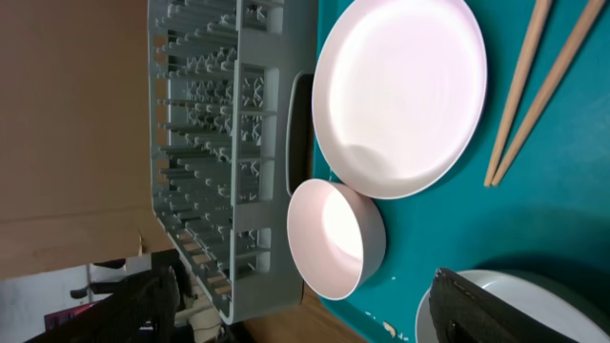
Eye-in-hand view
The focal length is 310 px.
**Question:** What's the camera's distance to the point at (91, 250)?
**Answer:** ~83.7 centimetres

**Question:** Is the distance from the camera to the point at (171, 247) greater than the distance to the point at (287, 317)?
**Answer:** Yep

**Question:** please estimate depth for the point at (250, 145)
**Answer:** ~35.1 centimetres

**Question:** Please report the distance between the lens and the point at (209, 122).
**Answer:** ~61.2 centimetres

